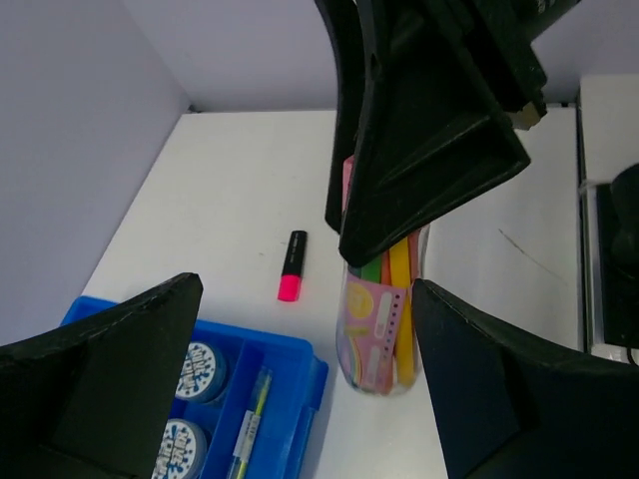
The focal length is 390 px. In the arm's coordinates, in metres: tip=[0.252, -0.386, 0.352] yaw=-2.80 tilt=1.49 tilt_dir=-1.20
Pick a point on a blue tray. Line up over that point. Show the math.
Blue tray: at (296, 393)
Where the gripper would land: (340, 340)
Offset right in the image ≈ -0.090 m
Offset up in the image ≈ 0.022 m (measured parallel to the ground, though from here the point appears below the landing spot)
Image right, in the arm's axes = (cos(yaw), sin(yaw)) = (cos(-2.80), sin(-2.80)) = (-0.942, -0.335)
Image up, in the arm's axes = (-sin(yaw), cos(yaw)) = (0.335, -0.942)
Move = offset right · image right + offset up · image up = -0.090 · (-0.942, -0.335) + 0.022 · (0.335, -0.942) = (0.092, 0.009) m
Target = tip + move = (0.252, -0.386) + (0.092, 0.009) = (0.344, -0.377) m
Distance to move = √(0.092² + 0.009²) = 0.092 m
Lined up before the move (within 0.02 m)? 0.092 ≥ 0.02, so no
